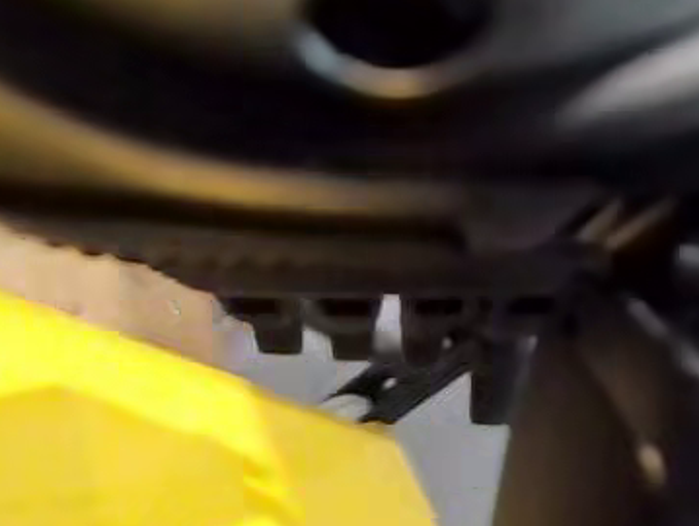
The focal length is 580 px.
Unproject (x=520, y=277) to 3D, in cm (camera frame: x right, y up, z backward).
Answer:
(1.9, -0.2, -6.3)

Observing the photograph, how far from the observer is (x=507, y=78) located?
4.5cm

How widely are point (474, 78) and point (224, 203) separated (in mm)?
23

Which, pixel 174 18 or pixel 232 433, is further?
pixel 232 433

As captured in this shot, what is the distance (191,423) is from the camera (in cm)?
26.9

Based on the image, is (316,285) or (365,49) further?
(316,285)

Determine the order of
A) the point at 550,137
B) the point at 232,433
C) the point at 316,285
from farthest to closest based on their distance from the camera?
1. the point at 232,433
2. the point at 316,285
3. the point at 550,137

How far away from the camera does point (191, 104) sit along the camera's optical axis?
0.05m

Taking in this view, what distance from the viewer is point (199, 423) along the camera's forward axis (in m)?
0.27

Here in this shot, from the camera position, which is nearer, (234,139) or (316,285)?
(234,139)

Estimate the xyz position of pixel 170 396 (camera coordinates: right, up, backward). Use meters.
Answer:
(-0.082, -0.062, -0.269)

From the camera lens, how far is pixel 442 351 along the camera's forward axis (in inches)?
3.94

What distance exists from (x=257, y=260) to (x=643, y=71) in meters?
0.04

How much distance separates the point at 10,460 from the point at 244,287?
0.16 metres

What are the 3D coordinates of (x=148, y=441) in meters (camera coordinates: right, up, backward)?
(-0.084, -0.075, -0.243)

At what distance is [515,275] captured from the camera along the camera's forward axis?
0.206ft

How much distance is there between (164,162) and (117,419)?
21.5 centimetres

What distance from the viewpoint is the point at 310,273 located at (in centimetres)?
6.7

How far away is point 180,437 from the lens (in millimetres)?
258

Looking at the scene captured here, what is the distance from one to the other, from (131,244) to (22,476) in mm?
171

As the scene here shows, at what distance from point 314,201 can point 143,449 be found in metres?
0.22

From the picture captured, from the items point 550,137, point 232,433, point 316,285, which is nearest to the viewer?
point 550,137

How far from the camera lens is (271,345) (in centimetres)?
11.2
